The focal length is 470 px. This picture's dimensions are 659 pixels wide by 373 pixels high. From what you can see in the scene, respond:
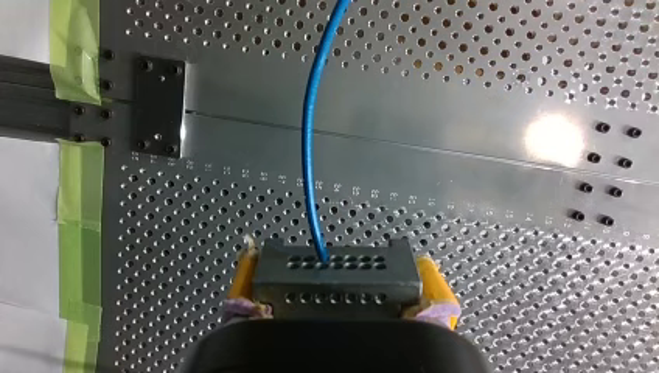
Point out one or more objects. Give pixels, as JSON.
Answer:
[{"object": "connector", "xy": [334, 274]}]

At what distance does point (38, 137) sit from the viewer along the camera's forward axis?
1.662ft

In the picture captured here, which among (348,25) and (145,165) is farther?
(145,165)

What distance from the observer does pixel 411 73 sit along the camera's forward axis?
1.508 ft

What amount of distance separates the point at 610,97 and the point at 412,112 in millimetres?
187

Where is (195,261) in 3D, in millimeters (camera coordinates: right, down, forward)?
(-153, 70, 525)

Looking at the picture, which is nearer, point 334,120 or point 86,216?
point 334,120

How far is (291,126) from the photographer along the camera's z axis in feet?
1.585

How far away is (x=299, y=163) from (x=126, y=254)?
8.82 inches

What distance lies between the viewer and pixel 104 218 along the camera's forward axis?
0.521 metres

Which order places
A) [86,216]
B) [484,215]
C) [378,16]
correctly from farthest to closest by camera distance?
[86,216], [484,215], [378,16]

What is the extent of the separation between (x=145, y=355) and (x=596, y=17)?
0.598 m

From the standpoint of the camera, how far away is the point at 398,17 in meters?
0.448

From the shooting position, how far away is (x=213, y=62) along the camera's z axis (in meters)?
0.472

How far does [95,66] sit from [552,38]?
0.452 m

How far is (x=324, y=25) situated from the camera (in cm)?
45.5

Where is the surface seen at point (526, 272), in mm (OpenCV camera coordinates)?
(206, 78, 498)

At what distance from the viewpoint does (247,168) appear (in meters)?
0.495
